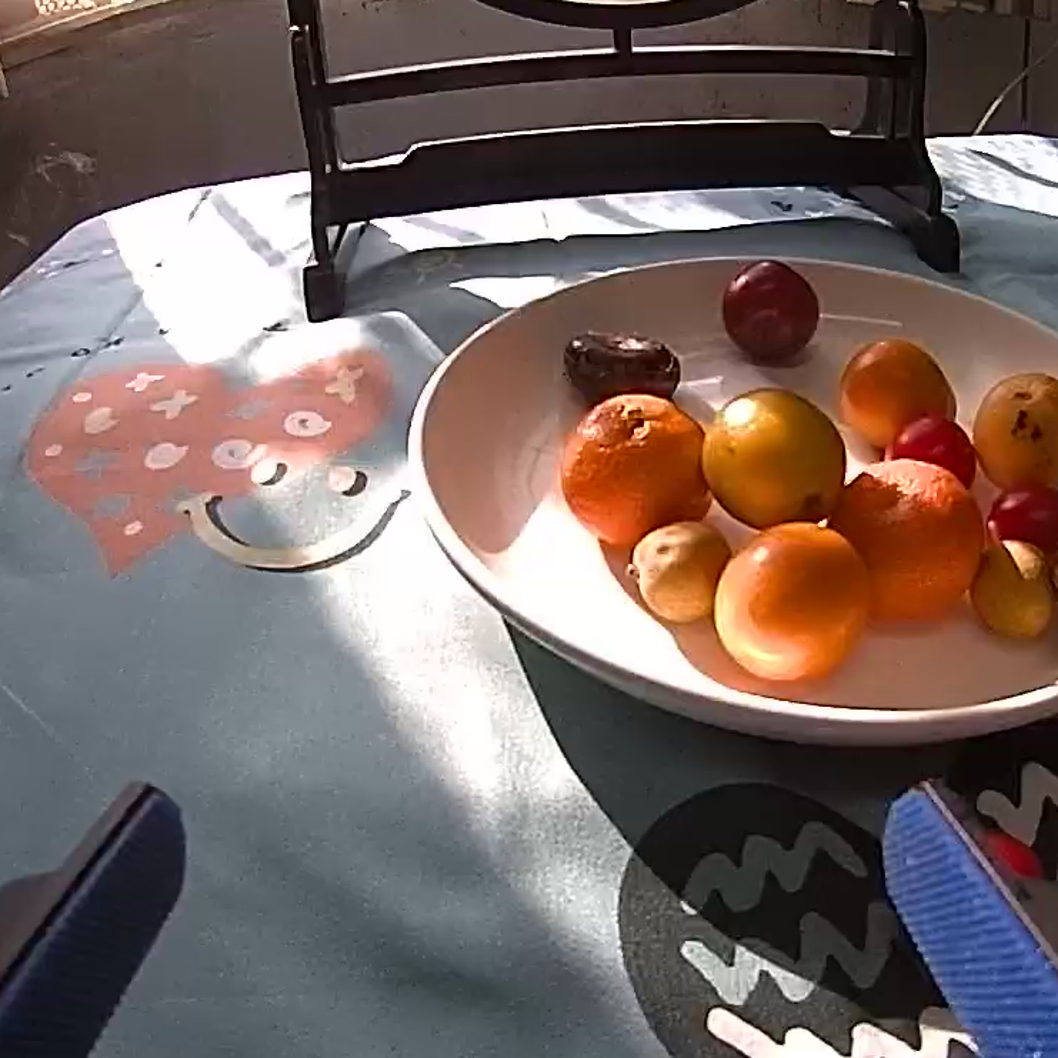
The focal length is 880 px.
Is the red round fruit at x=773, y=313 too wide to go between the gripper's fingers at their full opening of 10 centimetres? No.
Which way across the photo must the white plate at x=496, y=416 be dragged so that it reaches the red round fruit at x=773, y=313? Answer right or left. Right.
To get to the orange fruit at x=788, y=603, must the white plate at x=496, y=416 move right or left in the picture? Right.
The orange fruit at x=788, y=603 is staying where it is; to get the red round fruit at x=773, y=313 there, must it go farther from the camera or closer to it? Closer.
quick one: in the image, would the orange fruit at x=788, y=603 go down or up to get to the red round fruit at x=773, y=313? Up.
